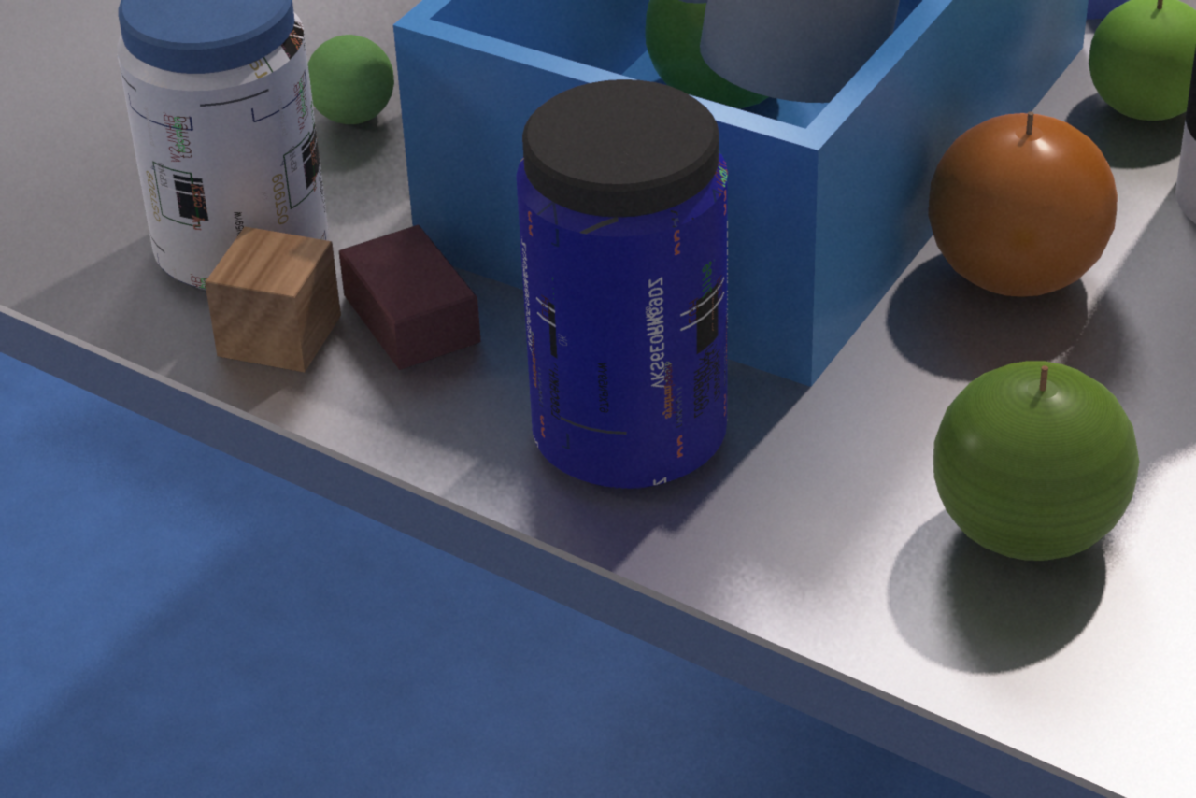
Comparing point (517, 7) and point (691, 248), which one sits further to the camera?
point (517, 7)

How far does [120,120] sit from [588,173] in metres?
0.389

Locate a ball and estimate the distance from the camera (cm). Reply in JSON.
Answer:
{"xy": [350, 79], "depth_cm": 119.5}

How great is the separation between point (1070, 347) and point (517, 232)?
243mm

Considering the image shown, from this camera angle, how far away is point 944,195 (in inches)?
42.36

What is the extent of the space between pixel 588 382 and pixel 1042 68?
35.1 cm

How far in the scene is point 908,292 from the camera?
110.9 centimetres

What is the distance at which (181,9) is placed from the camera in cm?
106.1

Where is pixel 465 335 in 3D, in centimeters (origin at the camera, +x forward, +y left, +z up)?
(108.4, 5.7, 2.7)

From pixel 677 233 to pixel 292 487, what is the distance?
1.350 metres

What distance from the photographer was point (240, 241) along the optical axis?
42.70 inches

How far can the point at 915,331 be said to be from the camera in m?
1.088

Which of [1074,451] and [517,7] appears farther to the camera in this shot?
[517,7]

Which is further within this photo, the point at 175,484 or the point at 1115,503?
the point at 175,484

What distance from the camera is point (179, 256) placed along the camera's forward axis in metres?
1.112

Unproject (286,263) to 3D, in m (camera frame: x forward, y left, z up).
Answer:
(1.071, 0.132, 0.057)

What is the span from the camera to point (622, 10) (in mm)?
1225

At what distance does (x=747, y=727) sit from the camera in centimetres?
200.6
